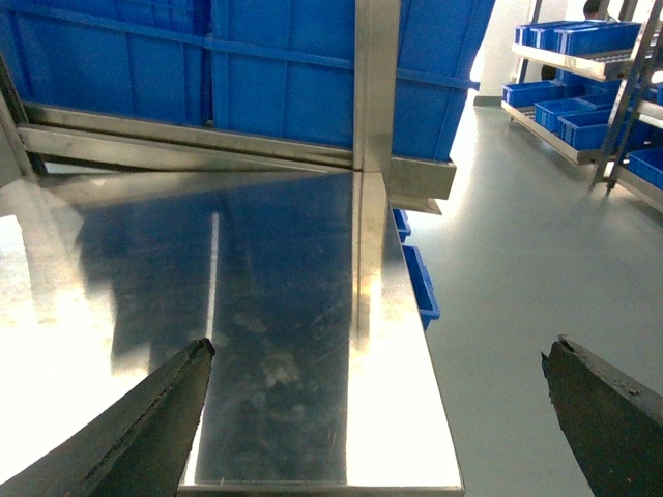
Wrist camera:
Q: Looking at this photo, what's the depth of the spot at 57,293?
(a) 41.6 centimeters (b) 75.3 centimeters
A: a
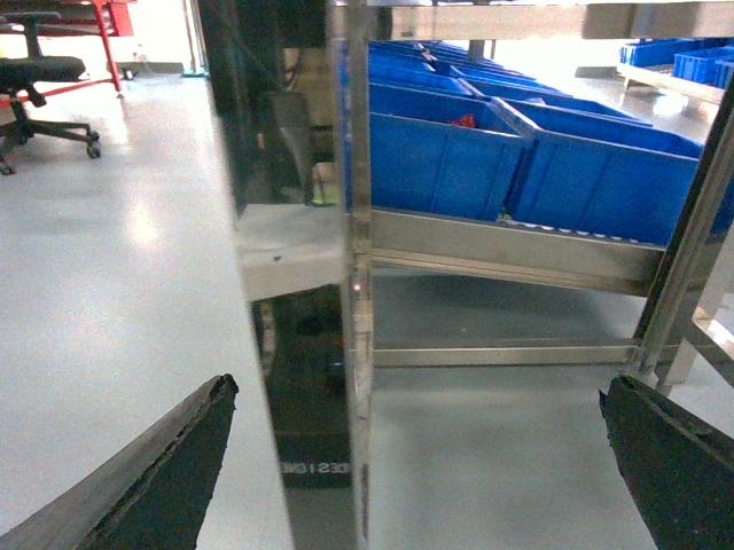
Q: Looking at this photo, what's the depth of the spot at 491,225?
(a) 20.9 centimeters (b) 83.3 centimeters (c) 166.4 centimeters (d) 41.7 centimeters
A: b
